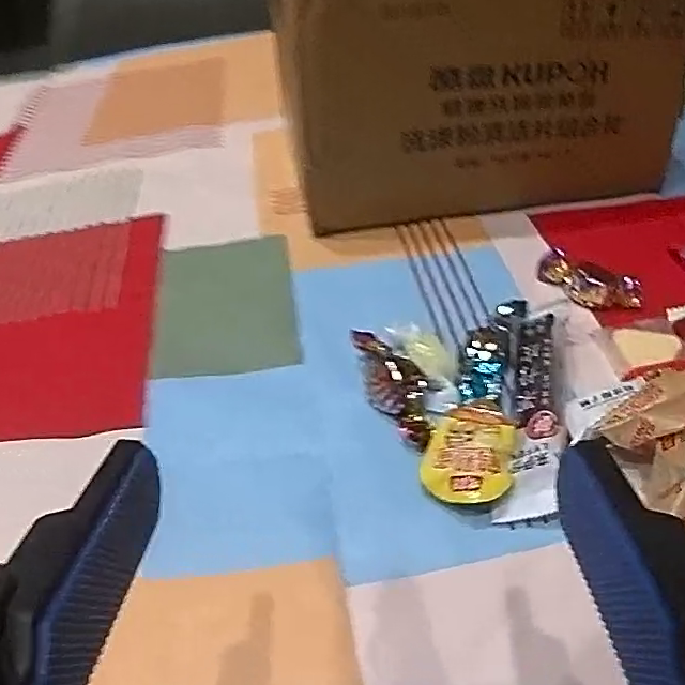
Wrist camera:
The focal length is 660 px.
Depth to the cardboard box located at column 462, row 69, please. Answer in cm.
32 cm
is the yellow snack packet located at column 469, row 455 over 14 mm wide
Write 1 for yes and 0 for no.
1
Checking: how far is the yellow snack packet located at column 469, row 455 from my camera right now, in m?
0.23 m
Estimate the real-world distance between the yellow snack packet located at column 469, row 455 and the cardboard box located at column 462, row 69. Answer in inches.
8 in
